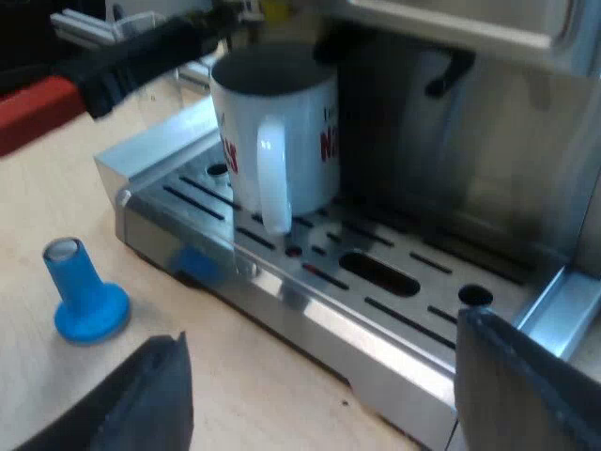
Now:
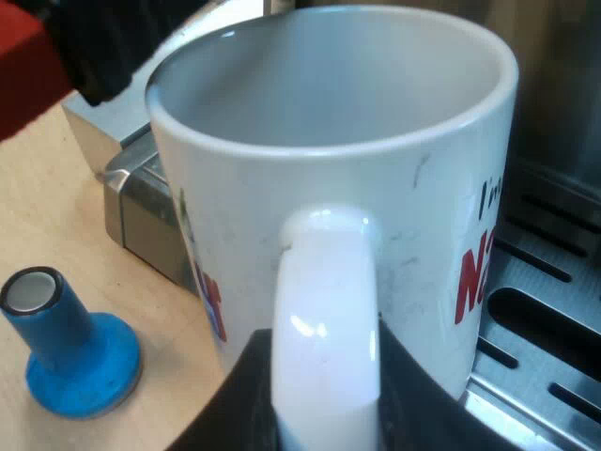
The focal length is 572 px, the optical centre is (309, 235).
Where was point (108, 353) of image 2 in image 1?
[108, 303]
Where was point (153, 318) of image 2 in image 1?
[141, 290]
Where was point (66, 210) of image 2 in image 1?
[91, 228]
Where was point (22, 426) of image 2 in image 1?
[48, 349]
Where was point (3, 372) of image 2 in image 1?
[40, 320]
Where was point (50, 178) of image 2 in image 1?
[83, 208]
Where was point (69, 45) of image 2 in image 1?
[86, 92]
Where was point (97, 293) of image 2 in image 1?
[106, 276]
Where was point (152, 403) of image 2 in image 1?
[134, 337]
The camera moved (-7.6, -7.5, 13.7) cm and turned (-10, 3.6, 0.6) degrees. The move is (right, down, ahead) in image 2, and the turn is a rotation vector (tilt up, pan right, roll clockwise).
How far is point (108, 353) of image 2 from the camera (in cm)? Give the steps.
Same point in image 1: (108, 303)
Lens distortion: small
With the camera's turn undone = (108, 303) rotated by (10, -3.6, -0.6) degrees = (68, 206)
Shift in y = 206 - 353 = -147 px
Pixels from centre = 206 - 235 = -29 px
Depth = (focal length * move down - pixels from centre * move ahead) / shift = (572 * (-7.5) - (-29) * 13.7) / (-147) = (-4290 - (-397.3)) / (-147) = -3892.7 / (-147) = 26.5 cm
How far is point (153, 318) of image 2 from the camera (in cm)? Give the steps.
Same point in image 1: (141, 290)
Lens distortion: small
With the camera's turn undone = (141, 290) rotated by (10, -3.6, -0.6) degrees = (102, 192)
Shift in y = 192 - 318 = -126 px
Pixels from centre = 192 - 235 = -43 px
Depth = (focal length * move down - pixels from centre * move ahead) / shift = (572 * (-7.5) - (-43) * 13.7) / (-126) = (-4290 - (-589.1)) / (-126) = -3700.9 / (-126) = 29.4 cm
